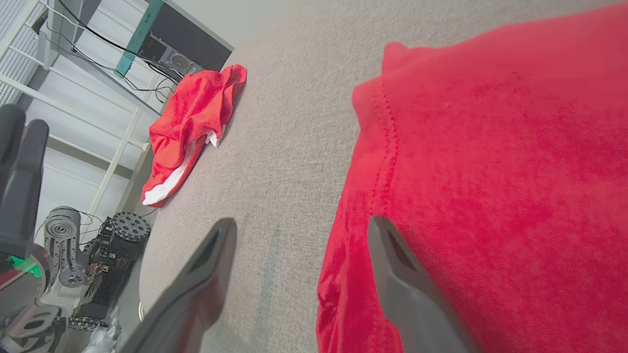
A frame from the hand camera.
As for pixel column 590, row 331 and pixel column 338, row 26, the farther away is pixel column 338, row 26.
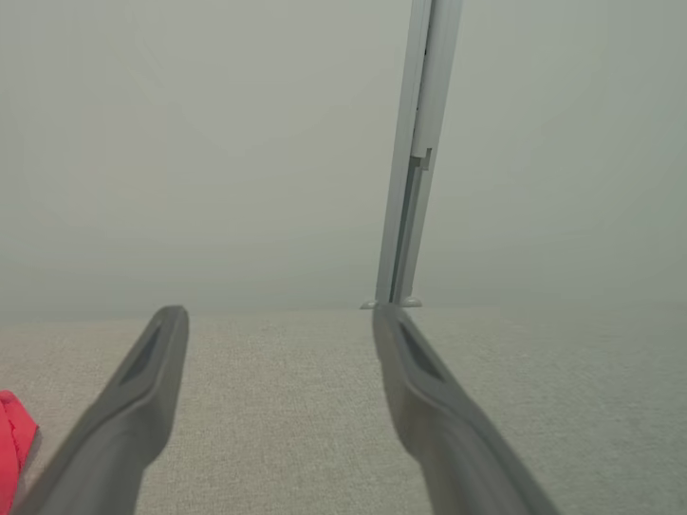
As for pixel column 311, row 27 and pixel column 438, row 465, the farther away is pixel column 311, row 27.
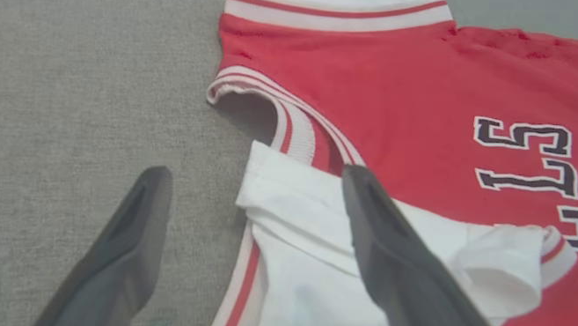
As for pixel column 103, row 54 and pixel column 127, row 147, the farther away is pixel column 103, row 54.
